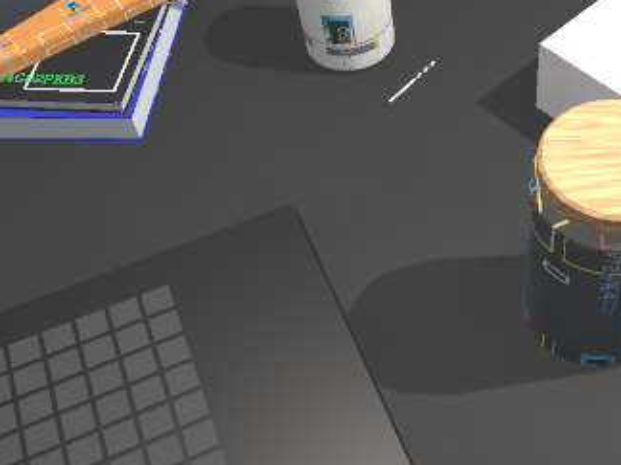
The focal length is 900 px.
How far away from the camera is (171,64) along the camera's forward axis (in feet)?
2.272

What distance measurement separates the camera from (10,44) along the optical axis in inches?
25.91

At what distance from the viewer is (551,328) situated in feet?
1.559

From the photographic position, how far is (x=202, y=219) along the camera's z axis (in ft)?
1.967

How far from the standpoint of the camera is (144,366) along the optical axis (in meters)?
0.526
